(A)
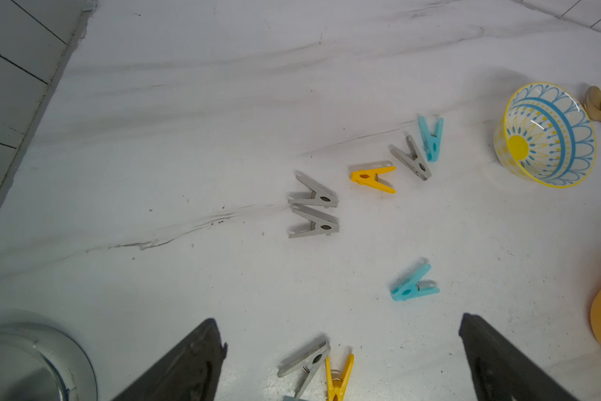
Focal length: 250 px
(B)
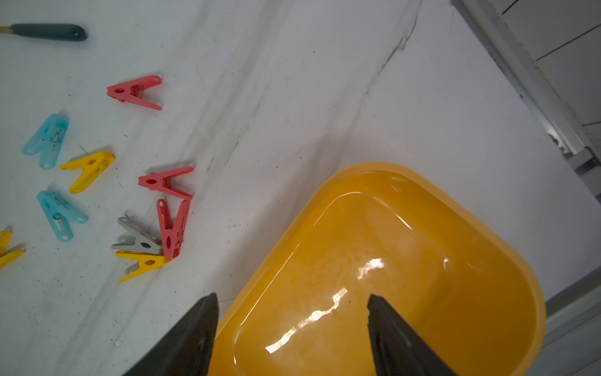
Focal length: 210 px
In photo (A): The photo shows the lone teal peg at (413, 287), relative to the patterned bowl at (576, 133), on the left.
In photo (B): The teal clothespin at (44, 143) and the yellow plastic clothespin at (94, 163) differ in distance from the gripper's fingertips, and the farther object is the teal clothespin.
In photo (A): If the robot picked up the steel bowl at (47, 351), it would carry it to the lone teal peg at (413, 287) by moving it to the right in the frame.
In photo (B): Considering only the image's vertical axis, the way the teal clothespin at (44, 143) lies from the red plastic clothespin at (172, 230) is up.
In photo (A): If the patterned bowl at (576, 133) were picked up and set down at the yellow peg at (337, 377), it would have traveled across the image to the left.
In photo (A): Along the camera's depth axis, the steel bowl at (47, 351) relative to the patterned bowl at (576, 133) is closer.
